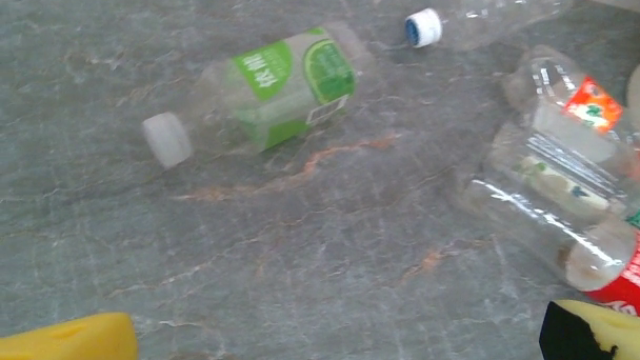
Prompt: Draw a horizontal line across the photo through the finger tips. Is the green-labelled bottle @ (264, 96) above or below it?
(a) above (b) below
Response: a

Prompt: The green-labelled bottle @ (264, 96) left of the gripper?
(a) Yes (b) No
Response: a

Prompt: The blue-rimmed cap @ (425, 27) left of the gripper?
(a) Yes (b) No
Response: b

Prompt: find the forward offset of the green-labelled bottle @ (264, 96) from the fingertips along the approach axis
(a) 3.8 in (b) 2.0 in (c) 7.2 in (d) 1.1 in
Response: c

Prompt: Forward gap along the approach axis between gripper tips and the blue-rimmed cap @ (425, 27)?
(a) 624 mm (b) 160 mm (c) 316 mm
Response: c

